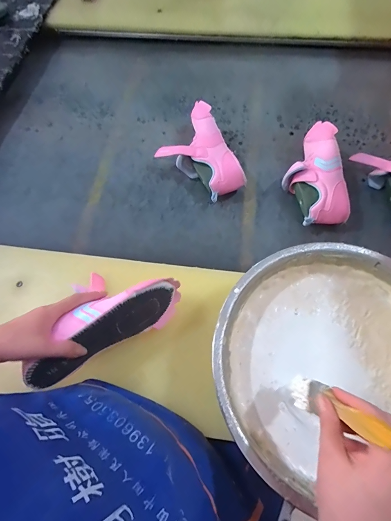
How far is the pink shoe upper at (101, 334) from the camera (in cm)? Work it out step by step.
Edges: (22, 370), (179, 283)
True size ~ 28.0 cm
Size in pixels = sqrt((179 - 22)**2 + (370 - 283)**2) = 179 px
Focal length ~ 290 px
Depth = focal length * true size / size in pixels = 290 * 28.0 / 179 = 45.4 cm
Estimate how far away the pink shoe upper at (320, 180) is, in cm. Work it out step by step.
Edges: (318, 121), (335, 224)
True size ~ 22.9 cm
Size in pixels = sqrt((335 - 318)**2 + (224 - 121)**2) = 104 px
Depth = focal length * true size / size in pixels = 290 * 22.9 / 104 = 63.9 cm
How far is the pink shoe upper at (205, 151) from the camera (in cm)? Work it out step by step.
Edges: (199, 100), (214, 202)
True size ~ 23.5 cm
Size in pixels = sqrt((214 - 199)**2 + (202 - 100)**2) = 103 px
Depth = focal length * true size / size in pixels = 290 * 23.5 / 103 = 66.2 cm
